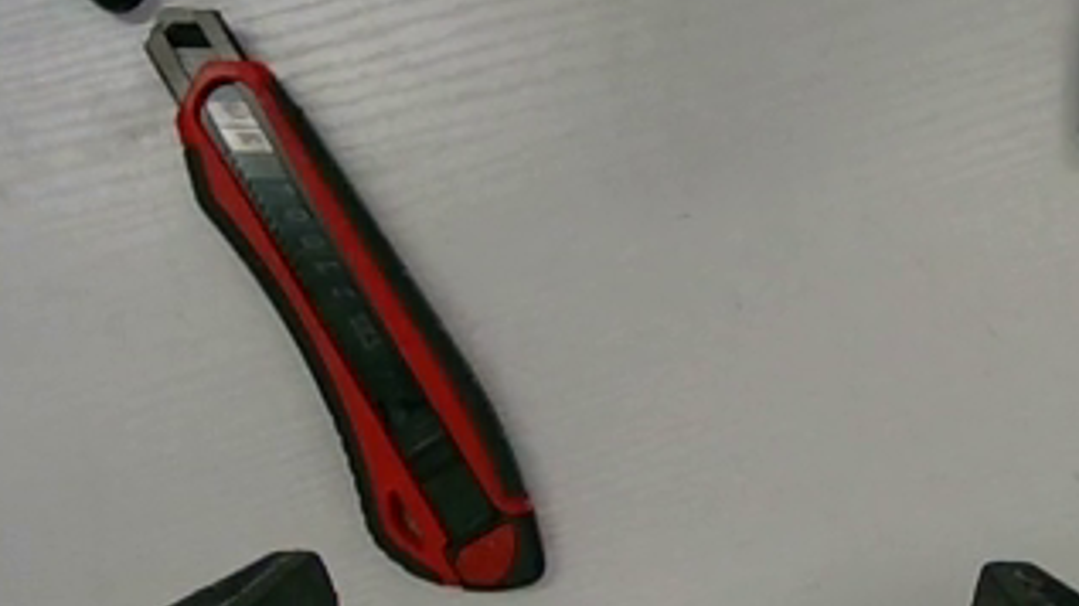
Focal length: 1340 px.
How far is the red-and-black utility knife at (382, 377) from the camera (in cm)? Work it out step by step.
Physical size ≈ 15.6 cm
Opposite edges: (193, 10), (493, 591)
Apparent size = √((493 − 193)² + (591 − 10)²) = 654 px
Distance = focal length × physical size / apparent size = 1340 × 15.6 / 654 = 32.0 cm
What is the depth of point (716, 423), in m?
0.342
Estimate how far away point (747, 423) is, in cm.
34.3
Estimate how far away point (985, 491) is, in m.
0.350
